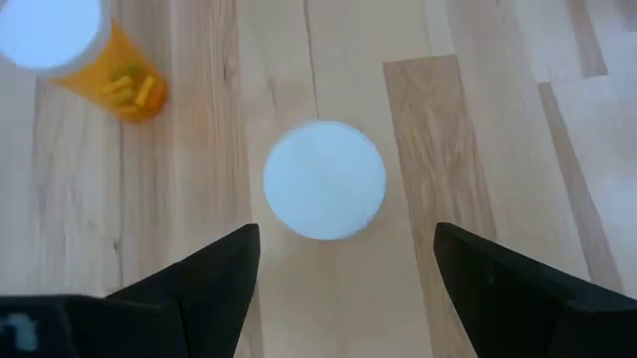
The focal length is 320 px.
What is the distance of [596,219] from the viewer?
0.577ft

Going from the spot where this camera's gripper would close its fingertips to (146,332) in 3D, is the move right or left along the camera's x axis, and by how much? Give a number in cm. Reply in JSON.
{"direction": "left", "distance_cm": 3.8}

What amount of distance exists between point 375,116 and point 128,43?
13.6 cm

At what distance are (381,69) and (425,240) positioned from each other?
0.346ft

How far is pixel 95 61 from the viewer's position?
13.7 centimetres

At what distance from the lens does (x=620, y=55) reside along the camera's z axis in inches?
7.67

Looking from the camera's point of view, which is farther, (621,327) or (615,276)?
(615,276)

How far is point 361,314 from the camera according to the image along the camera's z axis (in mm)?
169

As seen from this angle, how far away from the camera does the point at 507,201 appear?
0.588 ft

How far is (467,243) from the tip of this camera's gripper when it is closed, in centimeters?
3.7

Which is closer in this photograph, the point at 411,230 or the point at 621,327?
the point at 621,327

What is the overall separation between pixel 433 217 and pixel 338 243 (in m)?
0.054

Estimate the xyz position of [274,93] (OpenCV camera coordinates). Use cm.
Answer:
(-2.8, -5.4, 19.7)

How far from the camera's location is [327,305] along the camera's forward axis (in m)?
0.170

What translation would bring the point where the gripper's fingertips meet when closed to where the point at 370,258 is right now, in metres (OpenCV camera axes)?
(0.017, 0.022, 0.065)

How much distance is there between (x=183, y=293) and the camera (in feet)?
0.202

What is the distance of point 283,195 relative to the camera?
0.116 meters

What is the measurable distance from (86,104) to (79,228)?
3.02 inches

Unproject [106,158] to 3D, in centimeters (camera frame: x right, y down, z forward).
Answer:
(-12.8, -1.4, 19.1)

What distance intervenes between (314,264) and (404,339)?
0.199 ft

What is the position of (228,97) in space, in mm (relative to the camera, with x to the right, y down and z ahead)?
(-57, -52, 197)

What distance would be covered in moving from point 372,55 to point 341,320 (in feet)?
0.514

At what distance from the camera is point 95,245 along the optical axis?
0.180 m

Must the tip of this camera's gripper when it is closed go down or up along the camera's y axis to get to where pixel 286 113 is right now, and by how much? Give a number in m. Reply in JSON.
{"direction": "up", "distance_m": 0.060}
